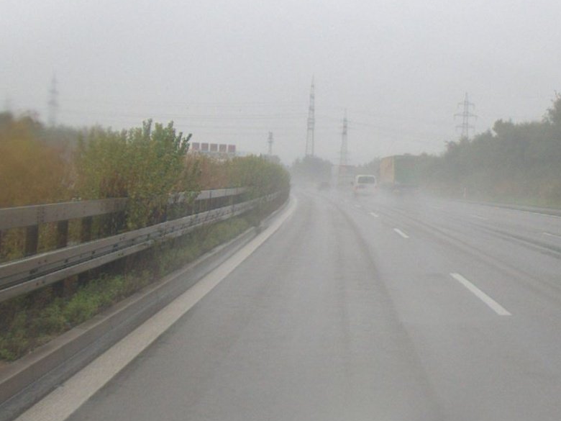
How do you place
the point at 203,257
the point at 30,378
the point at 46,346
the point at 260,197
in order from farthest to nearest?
the point at 260,197 > the point at 203,257 > the point at 46,346 > the point at 30,378

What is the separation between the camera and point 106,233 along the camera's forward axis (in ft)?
52.3

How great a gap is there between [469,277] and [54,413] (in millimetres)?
11488

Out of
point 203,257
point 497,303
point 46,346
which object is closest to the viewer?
point 46,346

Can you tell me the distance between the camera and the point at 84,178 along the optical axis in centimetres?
1429

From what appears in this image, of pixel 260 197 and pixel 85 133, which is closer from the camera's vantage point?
pixel 85 133

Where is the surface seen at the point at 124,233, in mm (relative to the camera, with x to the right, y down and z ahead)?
(-2106, 297, 15986)

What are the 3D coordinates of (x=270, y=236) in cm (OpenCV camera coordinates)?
(-24, 65, 3079)

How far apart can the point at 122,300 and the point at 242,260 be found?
28.9 feet

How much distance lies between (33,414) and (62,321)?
2.86 metres

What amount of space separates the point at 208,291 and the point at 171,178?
233cm

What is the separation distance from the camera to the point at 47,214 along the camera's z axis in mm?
11707

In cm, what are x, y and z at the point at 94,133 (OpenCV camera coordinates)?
(-256, -102, 1636)

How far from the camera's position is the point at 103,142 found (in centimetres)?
1674

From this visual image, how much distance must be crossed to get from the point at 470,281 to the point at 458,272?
1632mm

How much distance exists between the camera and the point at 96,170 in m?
15.7

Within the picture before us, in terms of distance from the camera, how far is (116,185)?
16.6 meters

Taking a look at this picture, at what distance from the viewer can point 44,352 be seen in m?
9.57

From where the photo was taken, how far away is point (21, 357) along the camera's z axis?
9.35 metres

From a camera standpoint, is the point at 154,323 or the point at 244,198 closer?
the point at 154,323

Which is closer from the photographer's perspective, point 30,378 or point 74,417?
point 74,417

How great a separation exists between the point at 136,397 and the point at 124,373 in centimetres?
122

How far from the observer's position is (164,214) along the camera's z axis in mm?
18083
